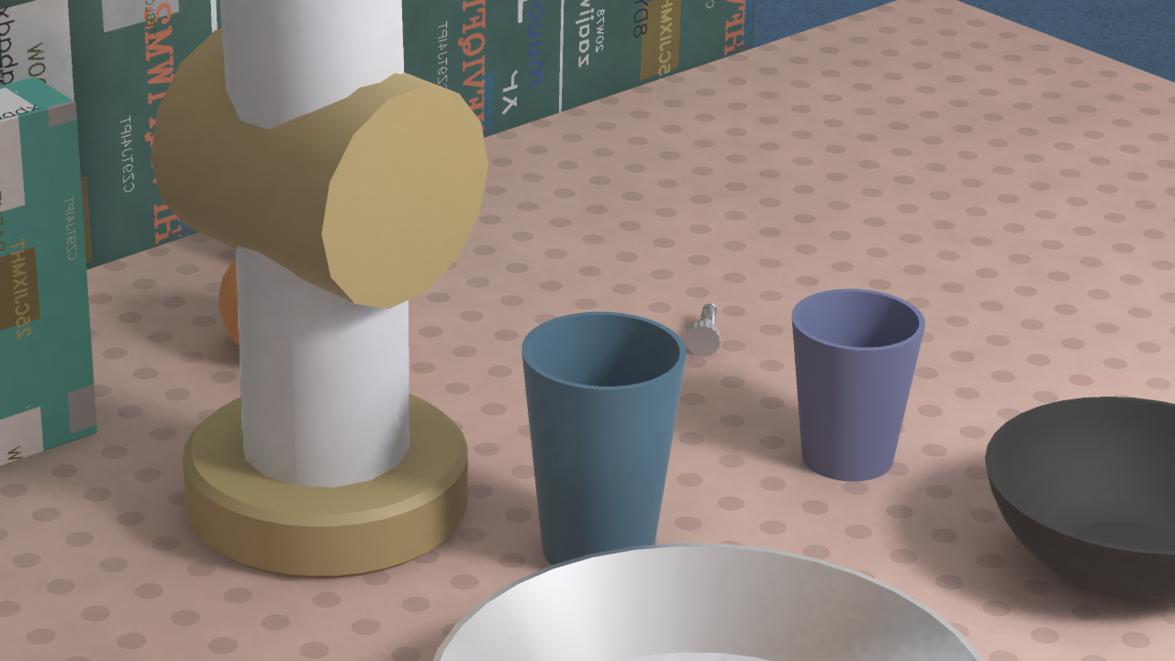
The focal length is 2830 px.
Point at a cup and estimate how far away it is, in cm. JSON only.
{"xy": [854, 378], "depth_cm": 138.0}
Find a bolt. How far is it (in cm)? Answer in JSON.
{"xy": [704, 333], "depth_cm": 152.2}
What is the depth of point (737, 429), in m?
1.46
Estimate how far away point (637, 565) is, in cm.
126.9
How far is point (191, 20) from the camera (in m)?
1.82
